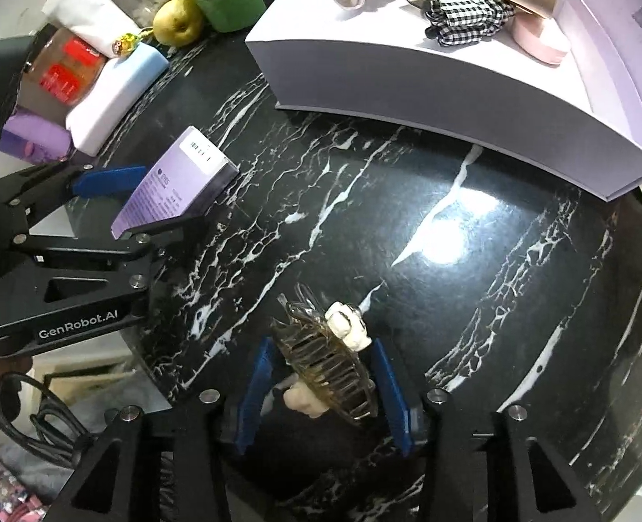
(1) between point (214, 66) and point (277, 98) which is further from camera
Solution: point (214, 66)
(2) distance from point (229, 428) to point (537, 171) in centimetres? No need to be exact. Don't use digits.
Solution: eighteen centimetres
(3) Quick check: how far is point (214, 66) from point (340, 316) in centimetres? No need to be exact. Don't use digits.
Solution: twenty-two centimetres
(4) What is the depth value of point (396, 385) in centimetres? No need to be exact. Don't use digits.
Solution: eight centimetres
